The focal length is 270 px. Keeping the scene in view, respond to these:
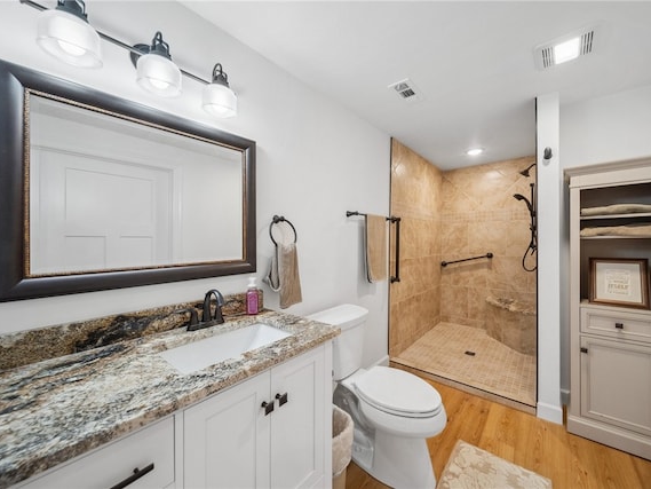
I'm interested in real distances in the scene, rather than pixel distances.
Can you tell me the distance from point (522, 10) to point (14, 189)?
6.87 ft

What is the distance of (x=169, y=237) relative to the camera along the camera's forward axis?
124cm

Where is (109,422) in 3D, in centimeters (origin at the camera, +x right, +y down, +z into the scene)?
(-46, 38, 62)

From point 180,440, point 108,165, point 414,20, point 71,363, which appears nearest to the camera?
point 180,440

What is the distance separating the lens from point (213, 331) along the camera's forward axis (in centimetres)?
119

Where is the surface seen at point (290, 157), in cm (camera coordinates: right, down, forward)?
(-21, -55, 173)

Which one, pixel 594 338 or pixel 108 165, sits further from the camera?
pixel 594 338

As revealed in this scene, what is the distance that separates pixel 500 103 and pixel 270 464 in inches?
102

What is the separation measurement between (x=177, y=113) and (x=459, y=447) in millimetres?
2436

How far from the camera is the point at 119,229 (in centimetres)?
110

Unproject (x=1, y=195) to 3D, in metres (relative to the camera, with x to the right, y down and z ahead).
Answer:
(-0.96, -0.15, 0.87)

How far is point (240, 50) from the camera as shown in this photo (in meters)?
1.50

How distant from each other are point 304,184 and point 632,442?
2.55m

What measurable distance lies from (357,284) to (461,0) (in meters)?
1.83

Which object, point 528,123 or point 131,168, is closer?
point 131,168

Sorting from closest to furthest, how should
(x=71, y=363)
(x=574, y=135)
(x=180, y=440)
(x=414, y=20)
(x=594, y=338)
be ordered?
(x=180, y=440)
(x=71, y=363)
(x=414, y=20)
(x=594, y=338)
(x=574, y=135)

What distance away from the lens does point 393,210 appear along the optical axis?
2664 millimetres

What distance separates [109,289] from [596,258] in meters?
2.73

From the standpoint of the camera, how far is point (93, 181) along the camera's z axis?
1.04 metres

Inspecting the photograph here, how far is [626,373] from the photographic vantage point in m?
1.54

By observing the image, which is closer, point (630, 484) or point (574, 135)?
point (630, 484)

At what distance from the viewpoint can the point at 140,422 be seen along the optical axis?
635mm

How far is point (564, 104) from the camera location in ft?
6.52
